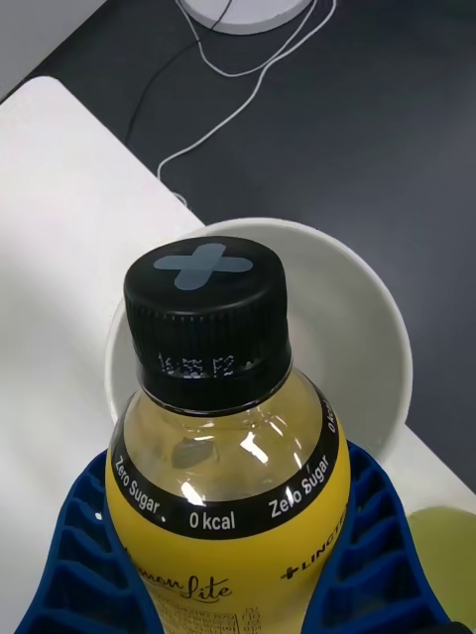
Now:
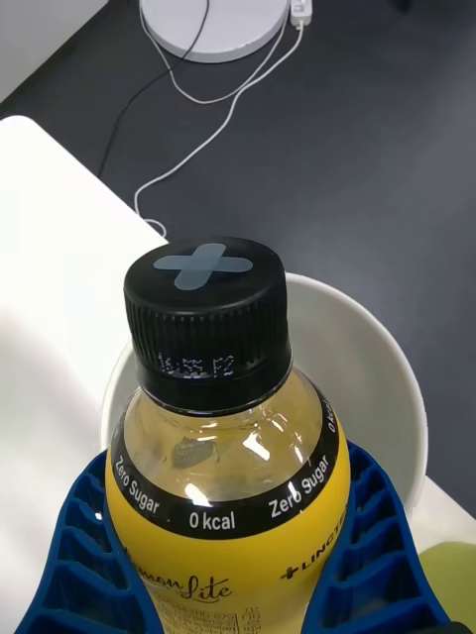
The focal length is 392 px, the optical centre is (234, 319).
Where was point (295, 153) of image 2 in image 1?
[320, 129]
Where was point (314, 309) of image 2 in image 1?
[314, 261]
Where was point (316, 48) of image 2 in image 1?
[350, 20]
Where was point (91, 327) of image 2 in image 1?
[107, 283]
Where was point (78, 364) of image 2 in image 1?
[93, 317]
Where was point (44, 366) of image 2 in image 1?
[61, 317]
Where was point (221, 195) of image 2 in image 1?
[244, 170]
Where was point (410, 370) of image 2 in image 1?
[400, 318]
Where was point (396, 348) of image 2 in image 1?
[388, 296]
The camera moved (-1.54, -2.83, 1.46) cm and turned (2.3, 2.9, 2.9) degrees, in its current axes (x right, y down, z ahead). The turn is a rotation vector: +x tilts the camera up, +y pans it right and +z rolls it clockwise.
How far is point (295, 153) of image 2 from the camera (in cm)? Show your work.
Match in image 1: (320, 129)
Lens distortion: small
Corrected for the turn = (320, 129) rotated by (-2.3, -2.9, -2.9) degrees = (289, 146)
Parallax in y = 146 - 153 = -7 px, too small to triangulate
Estimated depth ≈ 133.8 cm
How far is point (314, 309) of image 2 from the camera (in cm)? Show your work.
Match in image 1: (314, 261)
Lens distortion: small
Corrected for the turn = (314, 261) rotated by (-2.3, -2.9, -2.9) degrees = (291, 274)
Parallax in y = 274 - 309 = -35 px
Pixels from centre = 274 - 319 = -45 px
Depth = (focal length × move down - pixels from centre × move ahead) / parallax = (392 × (-2.83) - (-45) × 1.46) / (-35) = (-1109.36 - (-65.7)) / (-35) = -1043.66 / (-35) = 29.8 cm
